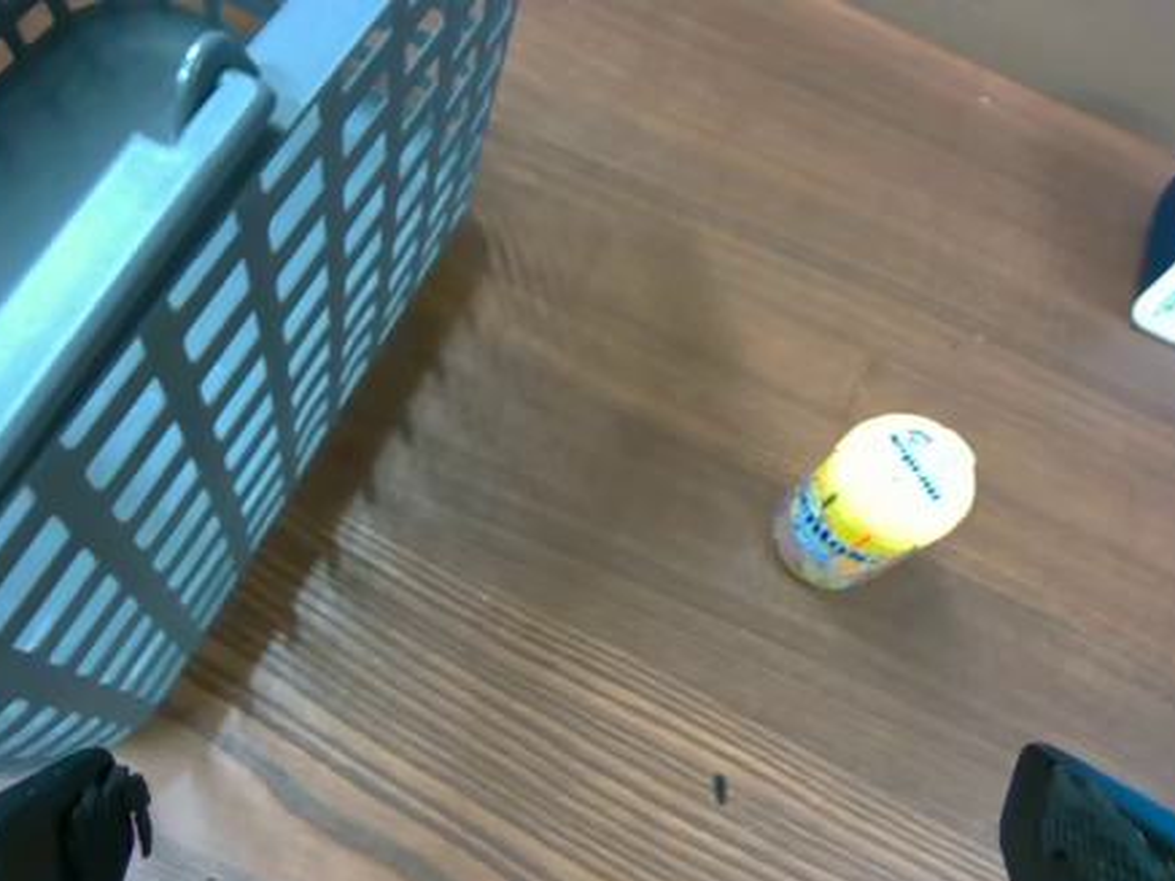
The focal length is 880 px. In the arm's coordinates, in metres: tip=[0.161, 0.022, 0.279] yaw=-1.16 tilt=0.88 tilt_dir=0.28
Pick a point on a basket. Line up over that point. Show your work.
Basket: at (79, 219)
Spot straight below the gripper: (448, 849)
Offset right in the picture ≈ -0.072 m
Offset up in the picture ≈ 0.080 m
Picture right, in the arm's axes = (cos(yaw), sin(yaw)) = (cos(-1.16), sin(-1.16)) = (0.399, -0.917)
Picture up, in the arm's axes = (-sin(yaw), cos(yaw)) = (0.917, 0.399)
Move = offset right × picture right + offset up × picture up = -0.072 × (0.399, -0.917) + 0.080 × (0.917, 0.399) = (0.045, 0.098) m
Goal = tip + move = (0.161, 0.022) + (0.045, 0.098) = (0.206, 0.120) m
Distance to move = √(0.045² + 0.098²) = 0.108 m
Already lined up (within 0.02 m)? 0.108 ≥ 0.02, so no
